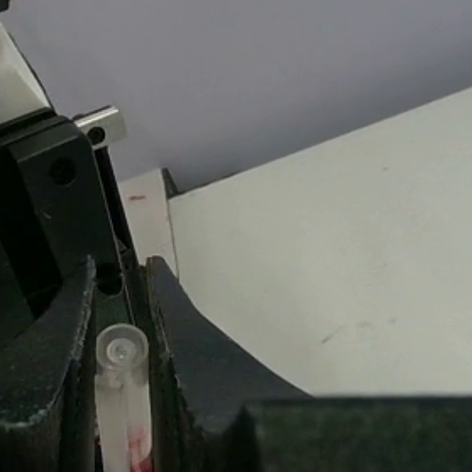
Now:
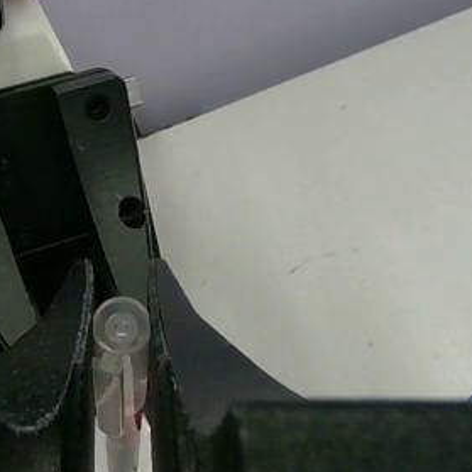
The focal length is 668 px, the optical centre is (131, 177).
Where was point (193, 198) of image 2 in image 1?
[225, 259]
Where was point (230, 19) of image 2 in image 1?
[269, 77]
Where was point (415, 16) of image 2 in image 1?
[464, 75]
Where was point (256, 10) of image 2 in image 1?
[295, 68]
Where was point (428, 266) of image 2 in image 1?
out of view
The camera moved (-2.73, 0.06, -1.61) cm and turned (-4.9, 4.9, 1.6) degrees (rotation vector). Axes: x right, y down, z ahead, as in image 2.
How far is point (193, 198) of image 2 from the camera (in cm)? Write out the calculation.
Match in image 1: (225, 259)
Lens distortion: small
Corrected for the turn = (225, 259) rotated by (4.9, -4.9, -1.6) degrees = (168, 199)
Parallax in x = 168 - 193 = -25 px
Pixels from centre = 168 - 131 = 37 px
Depth = (focal length * move right - pixels from centre * move ahead) / parallax = (668 * (-2.73) - 37 * (-1.61)) / (-25) = (-1823.64 - (-59.57)) / (-25) = -1764.07 / (-25) = 70.6 cm
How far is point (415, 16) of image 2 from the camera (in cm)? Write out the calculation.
Match in image 1: (464, 75)
Lens distortion: small
Corrected for the turn = (464, 75) rotated by (4.9, -4.9, -1.6) degrees = (397, 12)
Parallax in x = 397 - 415 = -18 px
Pixels from centre = 397 - 131 = 266 px
Depth = (focal length * move right - pixels from centre * move ahead) / parallax = (668 * (-2.73) - 266 * (-1.61)) / (-18) = (-1823.64 - (-428.26)) / (-18) = -1395.38 / (-18) = 77.5 cm
